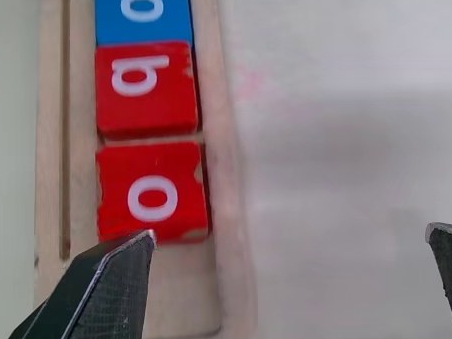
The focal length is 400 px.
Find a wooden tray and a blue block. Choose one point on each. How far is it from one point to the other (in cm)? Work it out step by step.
Wooden tray: pixel (201, 302), depth: about 11.5 cm
Blue block: pixel (136, 10), depth: about 13.4 cm
Difference in the image plane: about 9.9 cm
Depth difference = 13.4 - 11.5 = 1.9 cm
Distance = sqrt(difference in the image plane^2 + depth difference^2) = sqrt(9.9^2 + 1.9^2) = 10.1 cm
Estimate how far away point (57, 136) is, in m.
0.121
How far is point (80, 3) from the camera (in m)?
0.137
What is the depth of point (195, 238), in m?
0.118
